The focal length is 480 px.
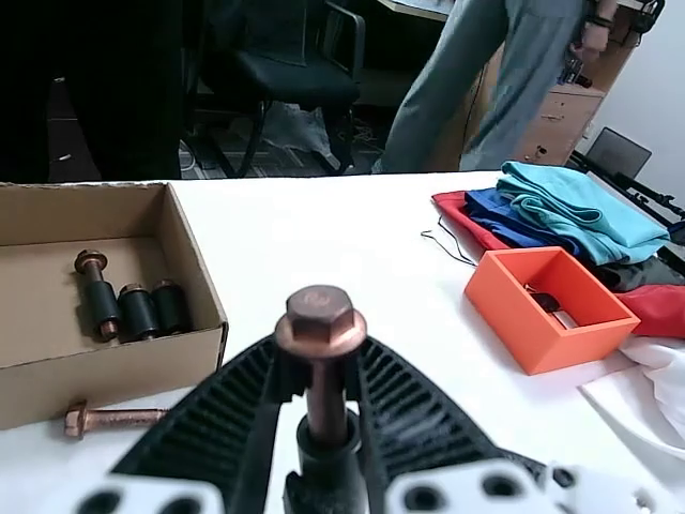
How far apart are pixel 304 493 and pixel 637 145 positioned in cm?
255.6

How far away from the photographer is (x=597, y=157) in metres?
2.404

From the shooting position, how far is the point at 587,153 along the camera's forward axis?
2439 mm

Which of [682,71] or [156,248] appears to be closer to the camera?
[156,248]

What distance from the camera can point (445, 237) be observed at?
524 mm

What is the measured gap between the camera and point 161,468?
82mm

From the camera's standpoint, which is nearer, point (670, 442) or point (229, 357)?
point (229, 357)

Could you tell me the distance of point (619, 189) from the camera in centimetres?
229.1

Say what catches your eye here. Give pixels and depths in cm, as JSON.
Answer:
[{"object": "loose bolt", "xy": [112, 418], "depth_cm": 26.8}]

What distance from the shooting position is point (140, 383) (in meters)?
0.284

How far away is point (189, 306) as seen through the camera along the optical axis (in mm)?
336

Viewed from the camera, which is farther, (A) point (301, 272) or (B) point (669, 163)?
(B) point (669, 163)

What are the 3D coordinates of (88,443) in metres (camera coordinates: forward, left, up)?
(0.262, 0.137, -0.101)

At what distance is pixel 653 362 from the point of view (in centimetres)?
41.1

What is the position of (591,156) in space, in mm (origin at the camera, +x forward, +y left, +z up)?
(2429, -1243, 495)

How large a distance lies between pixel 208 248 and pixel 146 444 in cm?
33.2

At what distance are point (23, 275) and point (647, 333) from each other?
0.494m

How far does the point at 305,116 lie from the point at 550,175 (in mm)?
1663
